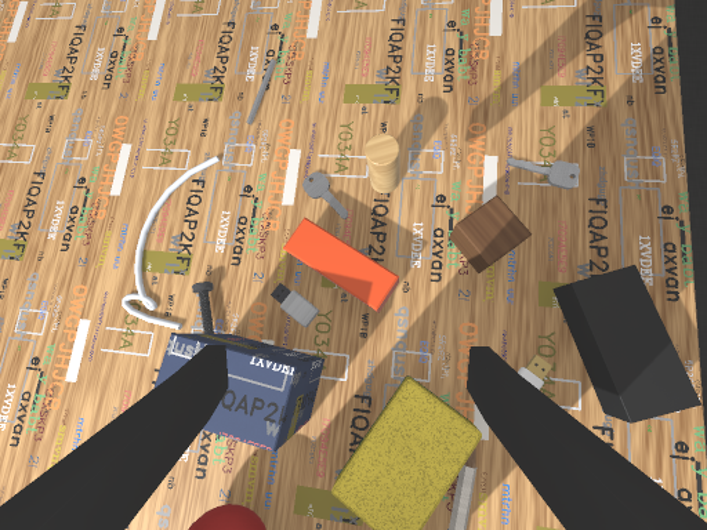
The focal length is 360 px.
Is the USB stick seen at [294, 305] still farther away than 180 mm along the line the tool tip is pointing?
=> no
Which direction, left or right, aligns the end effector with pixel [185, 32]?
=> Left, as far as I can tell.
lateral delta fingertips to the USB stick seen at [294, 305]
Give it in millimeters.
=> I'd say 41 mm to the left.
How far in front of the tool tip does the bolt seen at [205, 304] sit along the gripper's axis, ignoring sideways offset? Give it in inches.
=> About 5.8 in along the axis.
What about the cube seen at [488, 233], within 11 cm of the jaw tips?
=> no
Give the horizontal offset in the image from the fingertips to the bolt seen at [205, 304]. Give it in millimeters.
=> 110 mm to the left, roughly.
